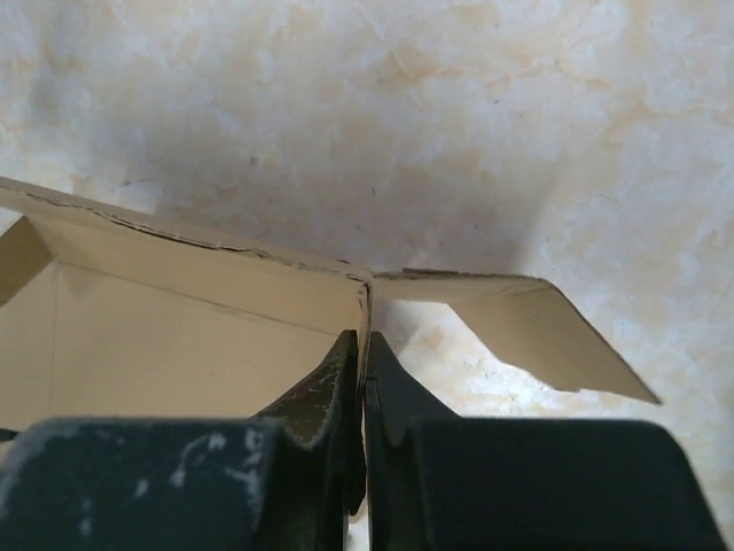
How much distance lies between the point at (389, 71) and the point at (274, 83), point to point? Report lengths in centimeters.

approximately 9.3 cm

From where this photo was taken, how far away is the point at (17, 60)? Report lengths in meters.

approximately 0.411 m

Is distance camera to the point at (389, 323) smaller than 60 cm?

yes

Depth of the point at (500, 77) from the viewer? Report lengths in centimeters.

approximately 31.9 cm

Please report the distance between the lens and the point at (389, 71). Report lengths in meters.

approximately 0.336 m

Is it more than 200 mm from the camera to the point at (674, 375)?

yes

